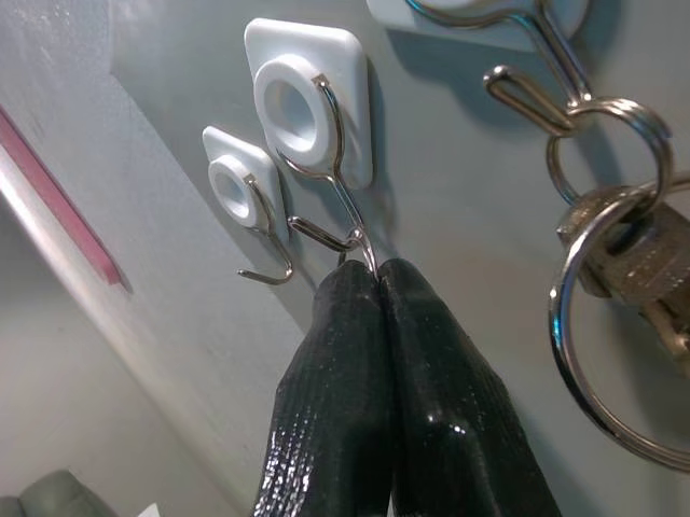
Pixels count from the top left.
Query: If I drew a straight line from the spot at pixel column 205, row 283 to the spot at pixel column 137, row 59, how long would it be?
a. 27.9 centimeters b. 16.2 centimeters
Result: b. 16.2 centimeters
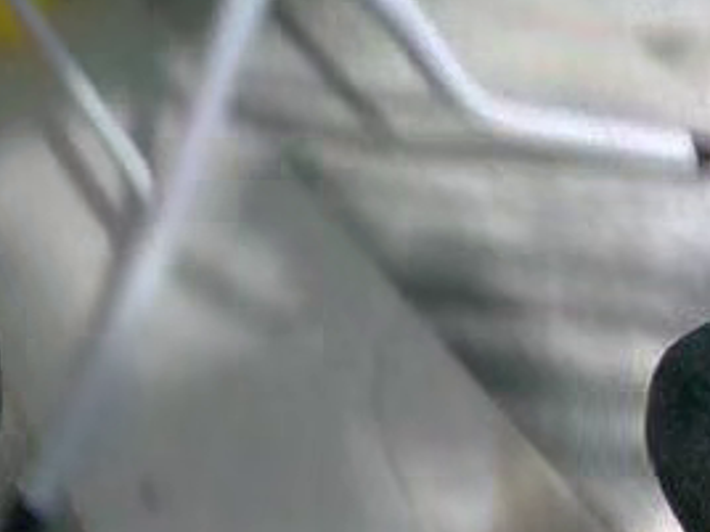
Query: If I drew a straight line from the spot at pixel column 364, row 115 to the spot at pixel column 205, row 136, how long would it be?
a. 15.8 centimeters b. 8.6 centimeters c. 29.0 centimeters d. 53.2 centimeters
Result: c. 29.0 centimeters
